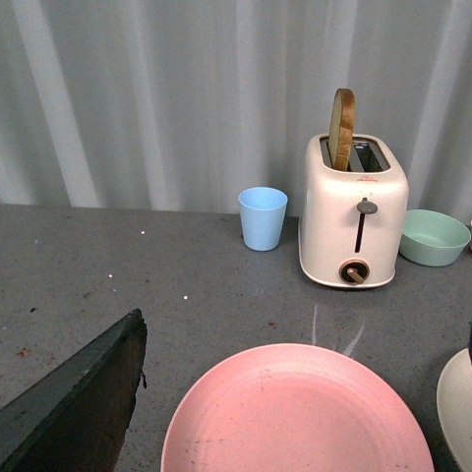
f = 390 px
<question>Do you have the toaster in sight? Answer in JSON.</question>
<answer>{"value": true}</answer>
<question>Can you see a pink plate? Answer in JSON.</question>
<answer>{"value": true}</answer>
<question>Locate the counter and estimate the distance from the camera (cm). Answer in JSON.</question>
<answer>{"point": [104, 265], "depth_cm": 59.3}</answer>
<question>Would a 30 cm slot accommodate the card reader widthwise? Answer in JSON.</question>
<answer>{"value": null}</answer>
